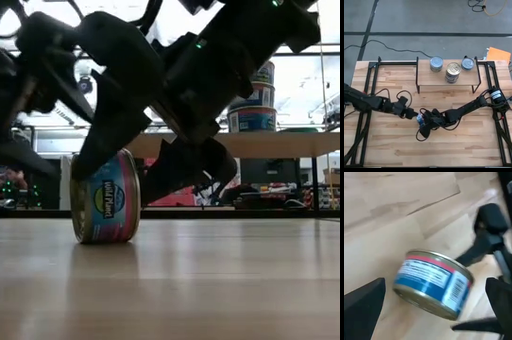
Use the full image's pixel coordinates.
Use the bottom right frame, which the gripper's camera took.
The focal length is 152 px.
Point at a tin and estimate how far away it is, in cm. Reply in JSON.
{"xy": [432, 284], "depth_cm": 13.5}
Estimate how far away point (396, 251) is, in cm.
19.5
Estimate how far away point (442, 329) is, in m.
0.240
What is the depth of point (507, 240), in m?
0.505
